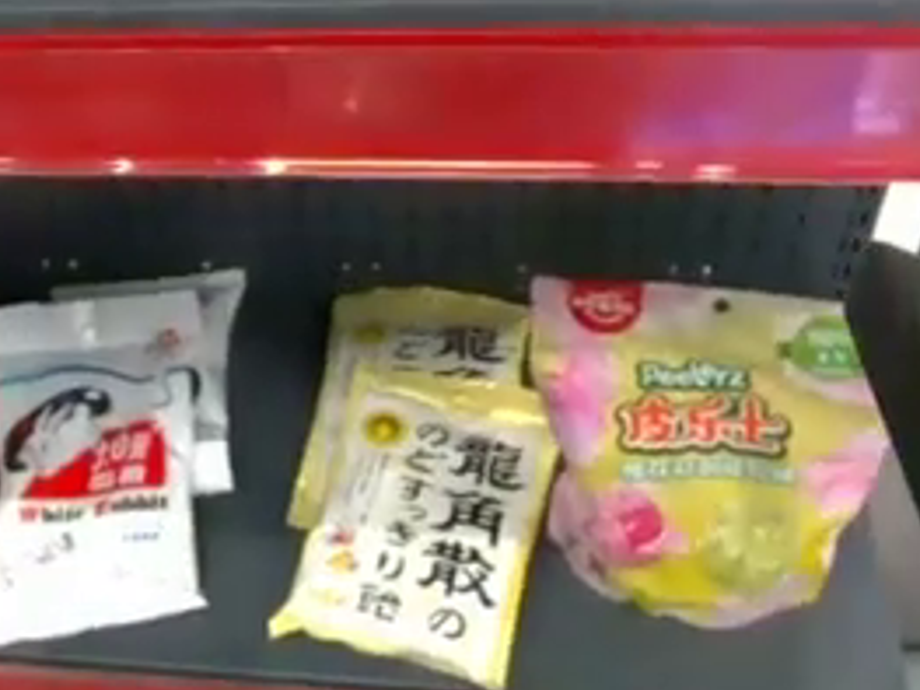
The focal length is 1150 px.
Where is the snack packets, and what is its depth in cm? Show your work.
Position in the image: (463, 481)
Opposite edges: (331, 494), (531, 544)
Size in the image = sqrt((531 - 331)^2 + (544 - 494)^2) = 206 px
Physical size ≈ 11.8 cm
Depth = focal length * physical size / size in the image = 1150 * 11.8 / 206 = 65.9 cm
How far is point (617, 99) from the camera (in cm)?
29.6
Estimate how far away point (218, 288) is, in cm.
79.1
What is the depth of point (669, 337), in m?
0.54
